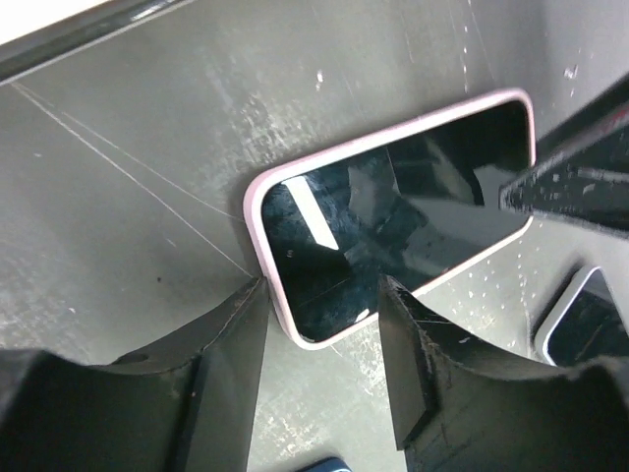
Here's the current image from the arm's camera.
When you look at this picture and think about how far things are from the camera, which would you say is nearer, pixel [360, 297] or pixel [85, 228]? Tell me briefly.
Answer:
Pixel [85, 228] is nearer.
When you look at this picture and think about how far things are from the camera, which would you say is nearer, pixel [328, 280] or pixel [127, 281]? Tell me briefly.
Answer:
Pixel [127, 281] is nearer.
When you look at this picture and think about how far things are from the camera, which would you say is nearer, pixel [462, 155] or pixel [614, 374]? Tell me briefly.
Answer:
Pixel [614, 374] is nearer.
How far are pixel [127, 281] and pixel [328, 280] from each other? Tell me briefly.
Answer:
About 0.072 metres.
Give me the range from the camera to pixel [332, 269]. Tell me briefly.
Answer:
About 0.152 metres from the camera.
